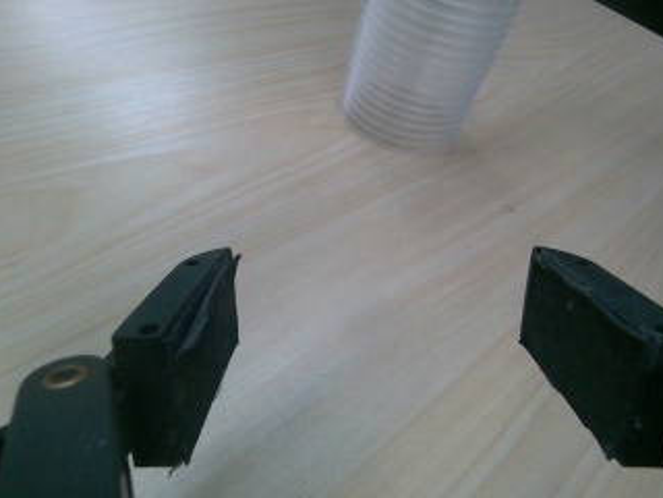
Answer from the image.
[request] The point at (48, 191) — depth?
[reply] 17.7 cm
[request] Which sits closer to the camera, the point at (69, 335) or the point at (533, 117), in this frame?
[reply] the point at (69, 335)
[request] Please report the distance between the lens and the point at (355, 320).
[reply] 16.9 cm
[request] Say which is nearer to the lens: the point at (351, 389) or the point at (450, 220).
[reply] the point at (351, 389)
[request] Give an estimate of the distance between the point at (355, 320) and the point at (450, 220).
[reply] 7.8 cm
